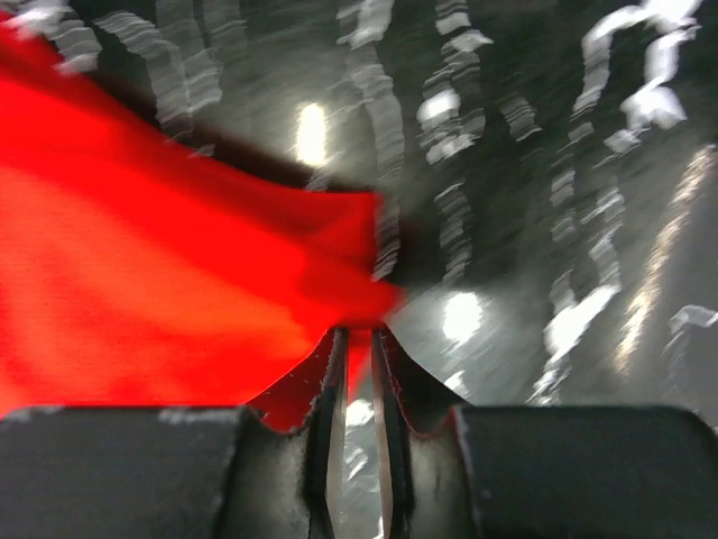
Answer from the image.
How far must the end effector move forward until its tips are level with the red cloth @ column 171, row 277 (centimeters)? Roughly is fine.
2 cm.
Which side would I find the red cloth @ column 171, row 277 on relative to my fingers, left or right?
Left.
